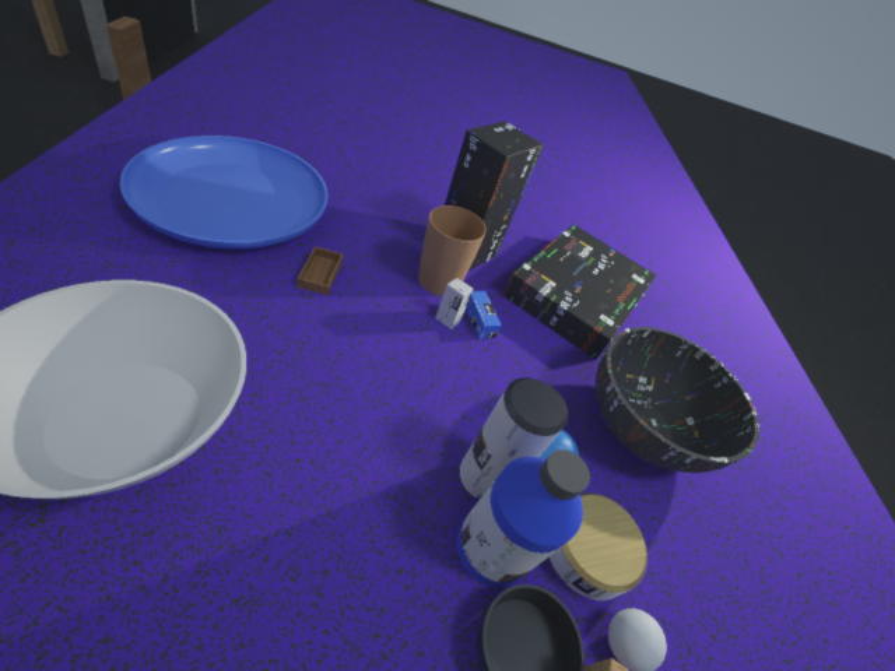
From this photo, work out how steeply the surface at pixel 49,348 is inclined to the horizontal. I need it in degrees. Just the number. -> 59
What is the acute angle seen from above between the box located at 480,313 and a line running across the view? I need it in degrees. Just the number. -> 73
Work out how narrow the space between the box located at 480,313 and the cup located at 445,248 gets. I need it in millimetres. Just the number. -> 20
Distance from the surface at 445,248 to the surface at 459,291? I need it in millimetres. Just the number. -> 57
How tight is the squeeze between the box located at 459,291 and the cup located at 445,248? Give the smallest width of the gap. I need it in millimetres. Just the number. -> 23
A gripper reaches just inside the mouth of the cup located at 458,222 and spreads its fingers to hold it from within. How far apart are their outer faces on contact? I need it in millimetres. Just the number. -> 69
